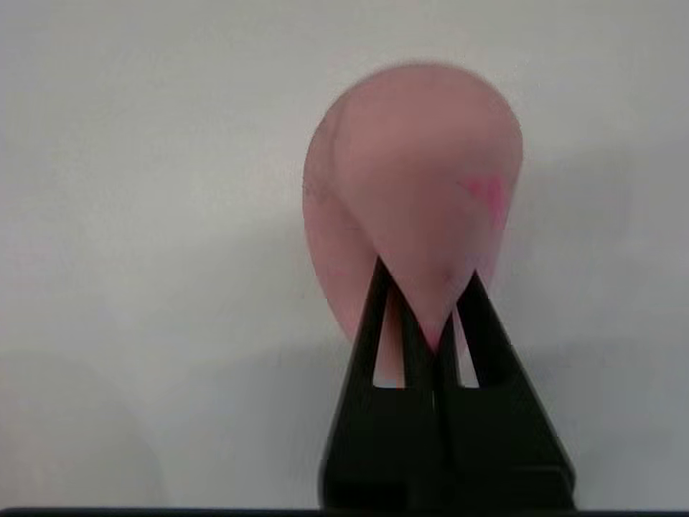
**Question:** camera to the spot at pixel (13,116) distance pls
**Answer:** 6.1 inches.

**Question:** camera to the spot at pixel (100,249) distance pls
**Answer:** 6.2 inches.

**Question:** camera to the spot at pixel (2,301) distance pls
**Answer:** 6.3 inches.

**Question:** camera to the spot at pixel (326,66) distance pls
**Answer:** 5.9 inches.

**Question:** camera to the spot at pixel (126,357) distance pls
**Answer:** 6.3 inches.

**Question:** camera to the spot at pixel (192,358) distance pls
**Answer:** 6.2 inches.

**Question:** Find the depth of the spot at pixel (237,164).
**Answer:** 6.0 inches.

